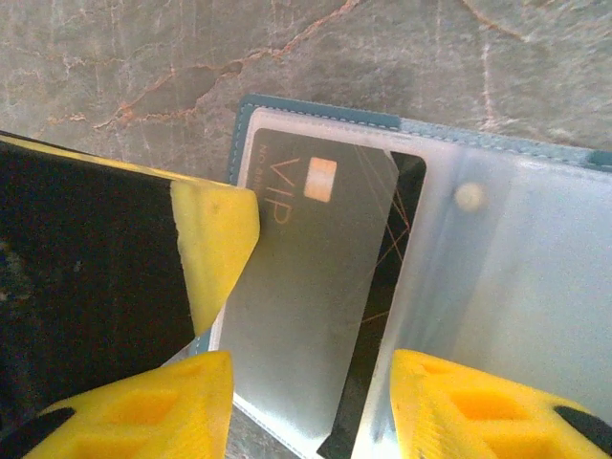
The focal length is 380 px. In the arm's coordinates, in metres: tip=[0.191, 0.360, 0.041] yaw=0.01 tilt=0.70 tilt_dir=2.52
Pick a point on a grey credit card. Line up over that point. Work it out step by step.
Grey credit card: at (306, 268)
Where the gripper would land: (334, 352)
Gap right in the image ≈ -0.010 m
Gap up in the image ≈ 0.023 m
Image right, in the arm's axes = (cos(yaw), sin(yaw)) = (cos(0.01), sin(0.01)) = (1.000, 0.010)
Image up, in the arm's axes = (-sin(yaw), cos(yaw)) = (-0.010, 1.000)
Move = gap right · image right + gap up · image up = -0.010 · (1.000, 0.010) + 0.023 · (-0.010, 1.000) = (-0.010, 0.023) m
New position = tip + move = (0.191, 0.360) + (-0.010, 0.023) = (0.181, 0.383) m
Distance to move = √((-0.010)² + 0.023²) = 0.025 m
Lined up to begin with (within 0.02 m)? 0.025 ≥ 0.02, so no
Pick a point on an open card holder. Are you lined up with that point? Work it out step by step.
Open card holder: at (316, 113)
Where the gripper would land: (334, 352)
Gap right in the image ≈ -0.013 m
Gap up in the image ≈ 0.069 m
Image right, in the arm's axes = (cos(yaw), sin(yaw)) = (cos(0.01), sin(0.01)) = (1.000, 0.010)
Image up, in the arm's axes = (-sin(yaw), cos(yaw)) = (-0.010, 1.000)
Move = gap right · image right + gap up · image up = -0.013 · (1.000, 0.010) + 0.069 · (-0.010, 1.000) = (-0.014, 0.069) m
New position = tip + move = (0.191, 0.360) + (-0.014, 0.069) = (0.177, 0.429) m
Distance to move = √((-0.014)² + 0.069²) = 0.070 m
Lined up (within 0.02 m)? 0.070 ≥ 0.02, so no
